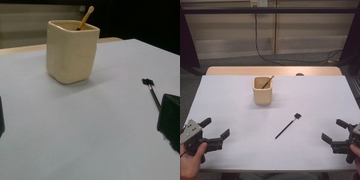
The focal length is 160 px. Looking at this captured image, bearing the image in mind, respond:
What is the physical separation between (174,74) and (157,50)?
0.194 meters

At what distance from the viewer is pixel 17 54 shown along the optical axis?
0.417 metres

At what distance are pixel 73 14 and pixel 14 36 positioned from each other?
27.07 inches

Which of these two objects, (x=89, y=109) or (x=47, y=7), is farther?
(x=47, y=7)

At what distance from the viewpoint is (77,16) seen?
5.833 ft

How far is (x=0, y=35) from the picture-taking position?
1.312 meters

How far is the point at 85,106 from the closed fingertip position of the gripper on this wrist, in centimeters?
17.6

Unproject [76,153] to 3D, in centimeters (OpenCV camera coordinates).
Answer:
(-1.8, 8.0, 20.5)

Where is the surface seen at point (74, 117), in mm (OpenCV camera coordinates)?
(-25, 44, 260)

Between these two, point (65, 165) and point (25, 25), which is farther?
point (25, 25)

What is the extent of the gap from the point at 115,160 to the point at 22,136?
0.407 feet

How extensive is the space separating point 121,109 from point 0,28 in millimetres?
1396

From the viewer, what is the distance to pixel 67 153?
0.202 m

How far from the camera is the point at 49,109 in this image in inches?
10.38

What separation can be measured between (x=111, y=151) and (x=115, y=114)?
79 mm

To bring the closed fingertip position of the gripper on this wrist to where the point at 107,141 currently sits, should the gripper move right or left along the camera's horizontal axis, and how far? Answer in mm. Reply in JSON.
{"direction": "right", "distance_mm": 32}

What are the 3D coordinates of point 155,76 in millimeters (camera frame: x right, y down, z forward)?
(166, -36, 449)

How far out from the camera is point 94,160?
0.203 m

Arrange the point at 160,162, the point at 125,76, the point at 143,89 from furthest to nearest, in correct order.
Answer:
the point at 125,76
the point at 143,89
the point at 160,162

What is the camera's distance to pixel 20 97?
0.273 metres

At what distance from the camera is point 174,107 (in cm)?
8.1

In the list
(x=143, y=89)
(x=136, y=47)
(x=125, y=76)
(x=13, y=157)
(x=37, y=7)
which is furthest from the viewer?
(x=37, y=7)

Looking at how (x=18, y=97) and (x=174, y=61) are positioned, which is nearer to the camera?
(x=18, y=97)

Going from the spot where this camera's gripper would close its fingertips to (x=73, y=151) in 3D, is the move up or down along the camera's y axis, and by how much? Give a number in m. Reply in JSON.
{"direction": "down", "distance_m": 0.071}

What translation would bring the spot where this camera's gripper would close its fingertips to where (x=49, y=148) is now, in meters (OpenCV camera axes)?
(-0.043, 0.067, 0.088)

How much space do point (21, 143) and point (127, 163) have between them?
0.136m

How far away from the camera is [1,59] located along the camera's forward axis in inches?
14.83
